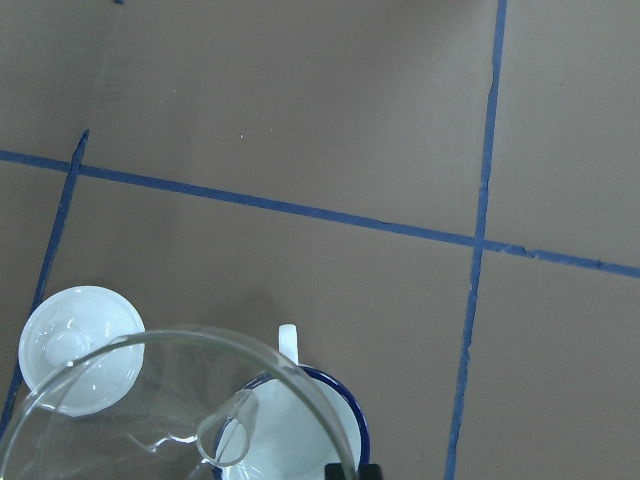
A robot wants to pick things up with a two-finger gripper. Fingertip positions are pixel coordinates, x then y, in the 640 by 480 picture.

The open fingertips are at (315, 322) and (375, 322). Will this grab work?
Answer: No

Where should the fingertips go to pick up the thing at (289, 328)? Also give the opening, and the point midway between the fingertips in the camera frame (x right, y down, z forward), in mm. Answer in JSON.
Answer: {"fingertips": [[267, 341], [309, 338]], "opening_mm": 35, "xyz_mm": [-26, 82, 389]}

